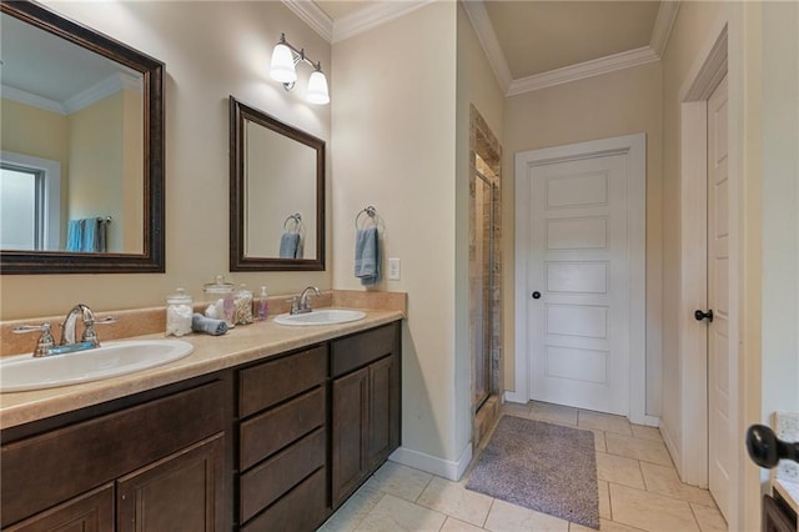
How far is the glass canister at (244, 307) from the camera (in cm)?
159.3
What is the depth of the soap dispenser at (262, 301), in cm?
175.5
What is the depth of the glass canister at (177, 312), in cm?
135.5
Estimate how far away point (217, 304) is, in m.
1.562
